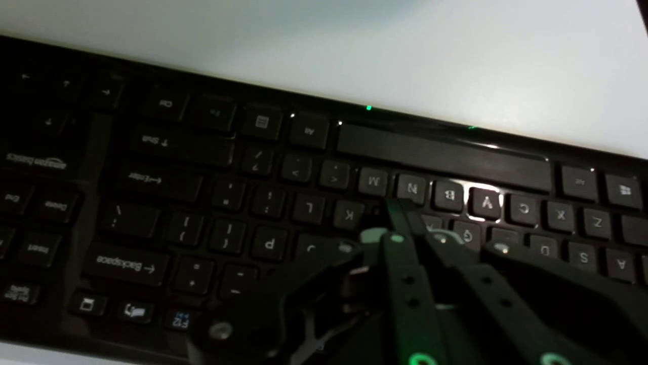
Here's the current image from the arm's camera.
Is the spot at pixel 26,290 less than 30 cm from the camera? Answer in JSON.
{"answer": true}
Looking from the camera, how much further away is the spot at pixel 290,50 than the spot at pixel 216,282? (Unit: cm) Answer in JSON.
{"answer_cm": 5.6}
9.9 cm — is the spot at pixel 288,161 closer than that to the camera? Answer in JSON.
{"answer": false}
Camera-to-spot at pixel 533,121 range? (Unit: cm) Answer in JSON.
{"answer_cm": 21.4}
